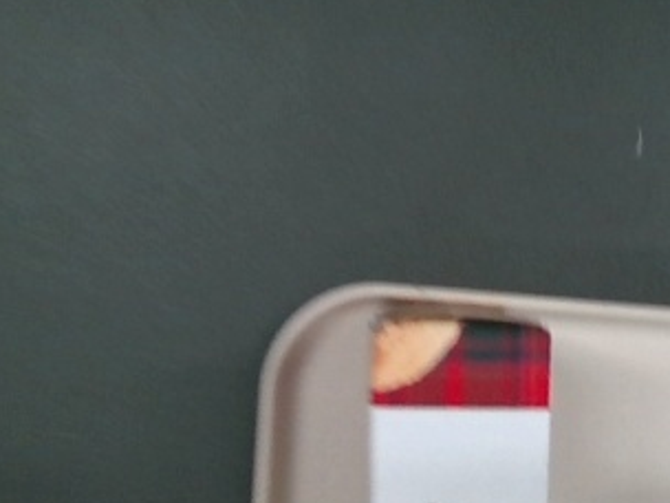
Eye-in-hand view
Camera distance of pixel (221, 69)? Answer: 0.257 m
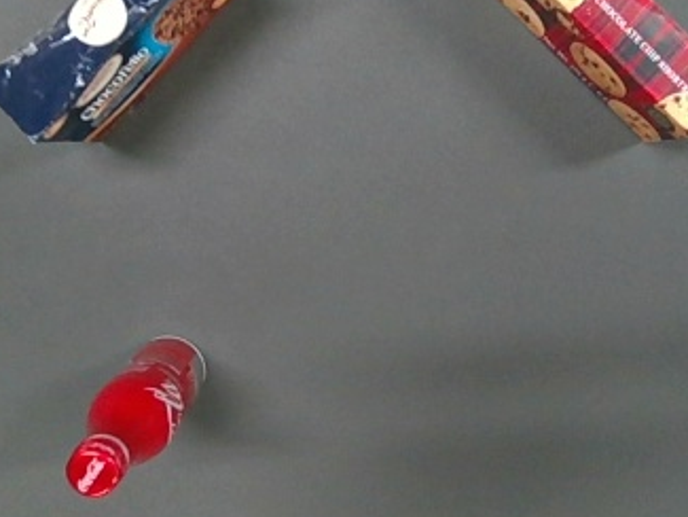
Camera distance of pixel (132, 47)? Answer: 0.474 m
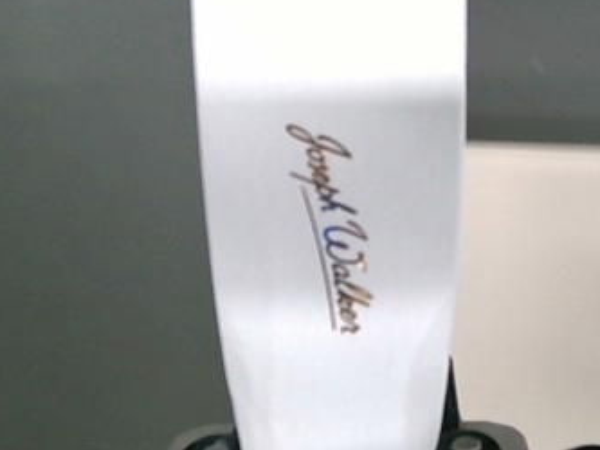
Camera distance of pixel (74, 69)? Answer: 0.434 m
